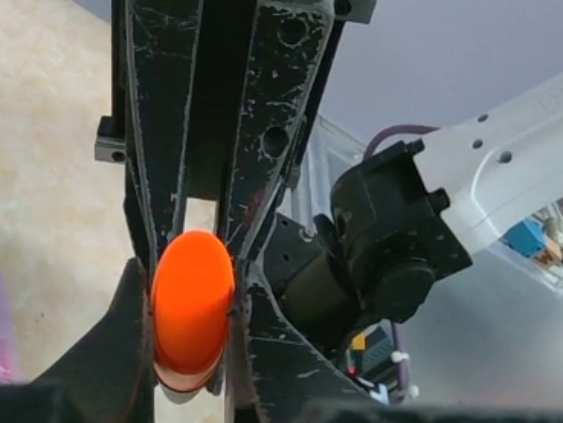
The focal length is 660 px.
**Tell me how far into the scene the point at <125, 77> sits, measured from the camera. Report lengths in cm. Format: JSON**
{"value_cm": 19}

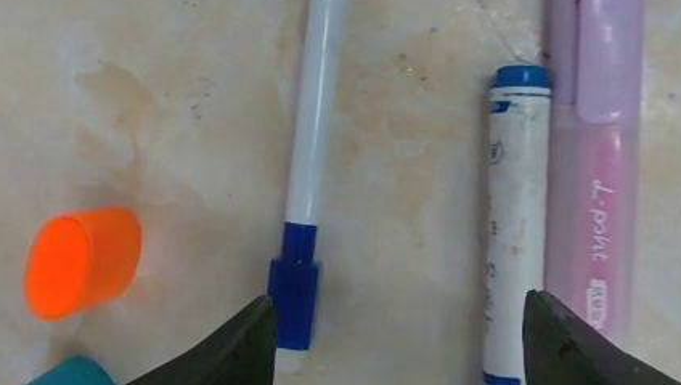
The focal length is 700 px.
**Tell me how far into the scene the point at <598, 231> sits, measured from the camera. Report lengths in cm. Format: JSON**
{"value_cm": 17}

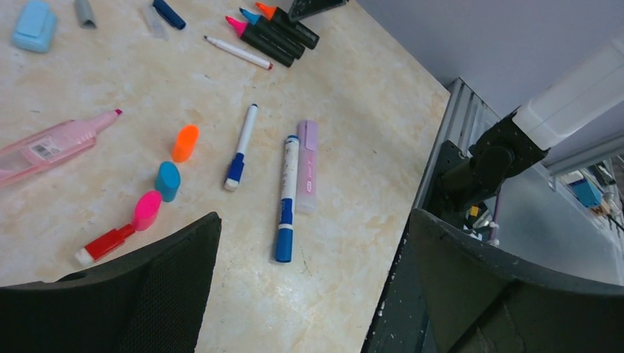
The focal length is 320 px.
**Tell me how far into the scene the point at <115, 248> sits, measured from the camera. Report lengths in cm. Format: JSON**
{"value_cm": 24}

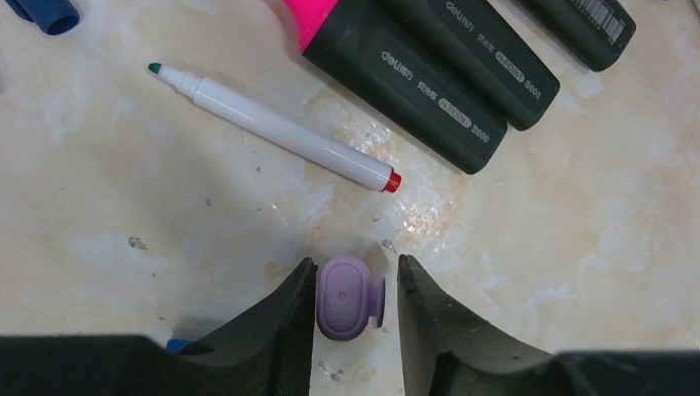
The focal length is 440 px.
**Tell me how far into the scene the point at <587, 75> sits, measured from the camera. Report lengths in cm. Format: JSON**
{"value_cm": 17}

